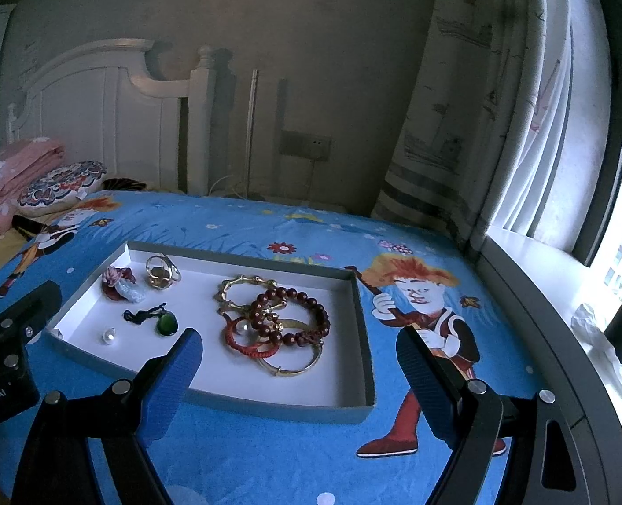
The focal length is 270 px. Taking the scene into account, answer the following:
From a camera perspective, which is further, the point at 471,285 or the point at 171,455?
the point at 471,285

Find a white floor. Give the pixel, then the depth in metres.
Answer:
(233, 377), 0.204 metres

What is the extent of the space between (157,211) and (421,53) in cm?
96.3

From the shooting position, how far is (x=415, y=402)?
20.5 cm

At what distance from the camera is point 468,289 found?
38.0cm

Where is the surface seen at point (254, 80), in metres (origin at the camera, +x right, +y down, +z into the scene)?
(-0.175, -0.558, 0.737)

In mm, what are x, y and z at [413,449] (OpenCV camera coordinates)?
(85, 157, 164)

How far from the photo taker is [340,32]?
702 mm

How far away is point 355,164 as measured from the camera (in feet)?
3.08

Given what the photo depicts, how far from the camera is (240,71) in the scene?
2.554 ft

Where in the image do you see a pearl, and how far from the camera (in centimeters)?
(109, 335), 20.3 centimeters

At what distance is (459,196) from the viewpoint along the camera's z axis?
21.90 inches

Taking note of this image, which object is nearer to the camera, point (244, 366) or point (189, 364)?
point (189, 364)

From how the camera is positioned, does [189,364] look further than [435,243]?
No

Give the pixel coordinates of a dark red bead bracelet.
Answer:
(294, 317)

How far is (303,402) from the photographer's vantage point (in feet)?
0.64

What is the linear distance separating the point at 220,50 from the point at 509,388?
3.777 ft

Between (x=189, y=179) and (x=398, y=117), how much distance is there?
79.9 cm

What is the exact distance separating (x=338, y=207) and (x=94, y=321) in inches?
35.44

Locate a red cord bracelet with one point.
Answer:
[250,344]

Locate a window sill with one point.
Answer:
(564, 318)

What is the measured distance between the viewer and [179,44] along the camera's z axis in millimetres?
704

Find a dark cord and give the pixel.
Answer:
(166,324)
